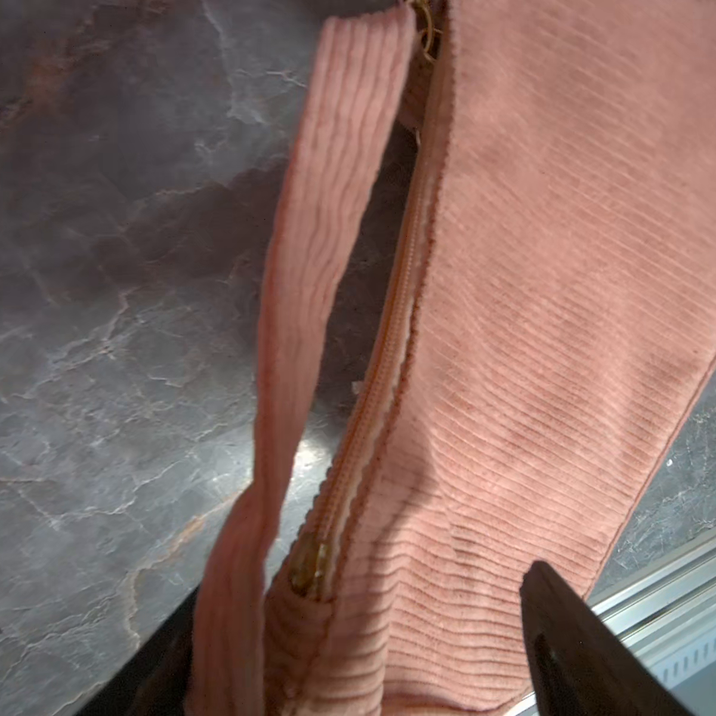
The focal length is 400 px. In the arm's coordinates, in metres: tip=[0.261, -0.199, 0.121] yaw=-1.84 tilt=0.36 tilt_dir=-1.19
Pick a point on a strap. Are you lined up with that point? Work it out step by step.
Strap: pixel (227, 610)
Going straight down, the gripper lands at: (316, 407)
Offset right in the picture: about -0.033 m
Offset up in the picture: about 0.011 m (measured parallel to the ground, though from here the point appears below the landing spot)
Picture right, in the arm's axes = (cos(yaw), sin(yaw)) = (cos(-1.84), sin(-1.84)) = (-0.266, -0.964)
Picture up, in the arm's axes = (-sin(yaw), cos(yaw)) = (0.964, -0.266)
Move = offset right * picture right + offset up * picture up = -0.033 * (-0.266, -0.964) + 0.011 * (0.964, -0.266) = (0.019, 0.029) m
New position = tip + move = (0.261, -0.199) + (0.019, 0.029) = (0.280, -0.170) m
Distance to move = sqrt(0.019^2 + 0.029^2) = 0.035 m
Lined up (within 0.02 m)? 0.035 >= 0.02, so no
